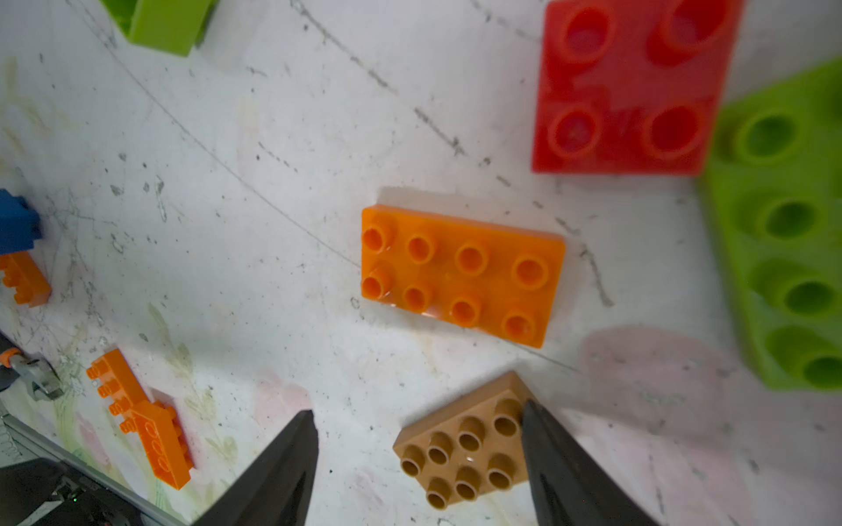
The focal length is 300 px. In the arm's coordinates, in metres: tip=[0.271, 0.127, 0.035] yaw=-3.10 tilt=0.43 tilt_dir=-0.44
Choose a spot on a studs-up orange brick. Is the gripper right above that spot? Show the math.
Studs-up orange brick: pixel (475, 275)
Spot straight below the gripper: (442, 376)
Gap right in the picture ≈ 0.013 m
Gap up in the picture ≈ 0.048 m
Picture right, in the arm's axes = (cos(yaw), sin(yaw)) = (cos(-3.10), sin(-3.10)) = (-0.999, -0.042)
Picture up, in the arm's axes = (-sin(yaw), cos(yaw)) = (0.042, -0.999)
Move = gap right × picture right + gap up × picture up = 0.013 × (-0.999, -0.042) + 0.048 × (0.042, -0.999) = (-0.011, -0.048) m
Goal = tip + move = (0.271, 0.127) + (-0.011, -0.048) = (0.260, 0.079) m
Distance to move = √((-0.011)² + (-0.048)²) = 0.049 m
Lined up (within 0.02 m)? 0.049 ≥ 0.02, so no
